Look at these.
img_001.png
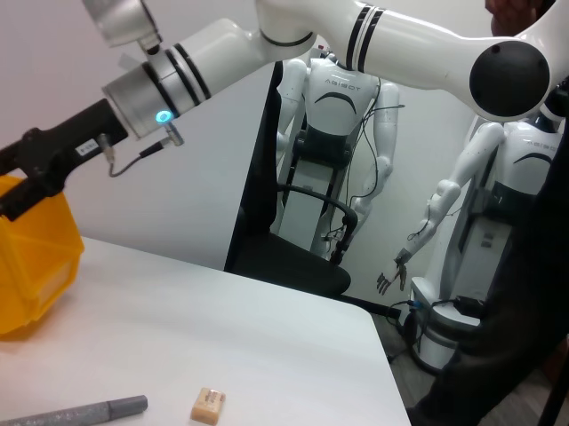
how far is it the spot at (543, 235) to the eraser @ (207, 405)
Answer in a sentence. From the spot at (543, 235) to the eraser @ (207, 405) it is 109.8 cm.
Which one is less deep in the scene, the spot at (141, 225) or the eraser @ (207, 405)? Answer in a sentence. For the spot at (141, 225) versus the eraser @ (207, 405), closer to the camera is the eraser @ (207, 405).
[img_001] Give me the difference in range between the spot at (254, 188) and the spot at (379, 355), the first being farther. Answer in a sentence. Seen from the camera, the spot at (254, 188) lies further off than the spot at (379, 355) by about 135.3 cm.
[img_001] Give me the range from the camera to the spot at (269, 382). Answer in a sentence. The spot at (269, 382) appears at a camera distance of 53.5 cm.
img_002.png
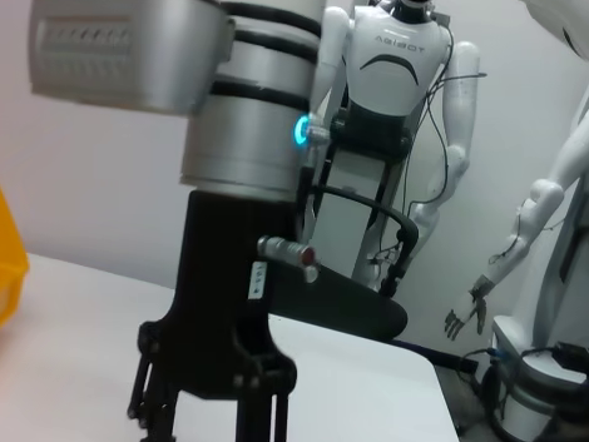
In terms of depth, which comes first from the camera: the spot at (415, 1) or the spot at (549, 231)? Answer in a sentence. Checking the spot at (415, 1) against the spot at (549, 231), the one with less depth is the spot at (415, 1).
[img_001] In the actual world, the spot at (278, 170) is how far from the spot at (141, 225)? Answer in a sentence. The Euclidean distance from the spot at (278, 170) to the spot at (141, 225) measures 178.6 cm.
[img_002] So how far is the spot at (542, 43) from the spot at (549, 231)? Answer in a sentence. Between the spot at (542, 43) and the spot at (549, 231), the distance is 66.2 cm.
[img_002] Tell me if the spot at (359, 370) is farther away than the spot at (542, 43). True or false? false
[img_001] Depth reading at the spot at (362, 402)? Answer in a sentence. The spot at (362, 402) lies at roughly 54.3 cm from the camera.
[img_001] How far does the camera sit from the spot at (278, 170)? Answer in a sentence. The z-distance from the camera to the spot at (278, 170) is 260.4 cm.
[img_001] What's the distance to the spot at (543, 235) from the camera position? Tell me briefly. The scene depth at the spot at (543, 235) is 130.0 cm.
